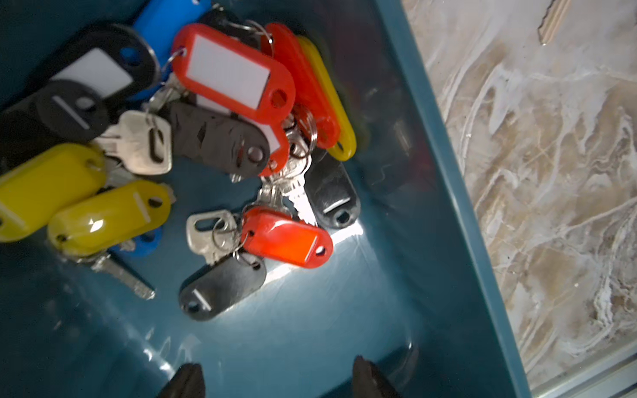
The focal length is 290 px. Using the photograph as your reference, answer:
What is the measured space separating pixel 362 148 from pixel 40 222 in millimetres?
127

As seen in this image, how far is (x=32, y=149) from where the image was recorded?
9.5 cm

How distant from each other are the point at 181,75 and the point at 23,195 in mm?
71

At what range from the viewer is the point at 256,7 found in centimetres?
9.9

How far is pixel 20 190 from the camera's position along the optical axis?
92mm

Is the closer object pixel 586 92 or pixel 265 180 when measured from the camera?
pixel 265 180

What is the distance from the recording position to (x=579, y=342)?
22.5 cm

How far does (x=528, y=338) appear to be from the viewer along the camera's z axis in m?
0.213

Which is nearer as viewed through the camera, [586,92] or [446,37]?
[446,37]

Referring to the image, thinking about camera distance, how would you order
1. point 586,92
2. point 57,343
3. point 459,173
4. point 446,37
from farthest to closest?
point 586,92, point 446,37, point 57,343, point 459,173

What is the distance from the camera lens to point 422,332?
0.168m

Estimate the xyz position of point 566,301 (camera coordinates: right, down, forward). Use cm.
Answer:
(16.0, 6.4, 21.1)

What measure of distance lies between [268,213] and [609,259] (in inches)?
8.75

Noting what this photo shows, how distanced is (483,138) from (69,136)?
0.186m

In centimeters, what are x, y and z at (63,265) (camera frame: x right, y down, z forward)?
(-11.7, 2.9, 11.8)

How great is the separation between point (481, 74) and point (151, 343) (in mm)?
208

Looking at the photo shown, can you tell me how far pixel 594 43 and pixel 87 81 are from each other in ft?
0.745

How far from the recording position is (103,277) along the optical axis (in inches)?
4.84

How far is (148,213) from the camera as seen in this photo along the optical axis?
11.7cm

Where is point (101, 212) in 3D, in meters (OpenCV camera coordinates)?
(-0.088, 0.005, 0.106)

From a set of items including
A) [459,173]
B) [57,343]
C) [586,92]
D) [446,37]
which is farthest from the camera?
[586,92]

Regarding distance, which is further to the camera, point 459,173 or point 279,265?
point 279,265

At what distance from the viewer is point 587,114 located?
0.577 feet
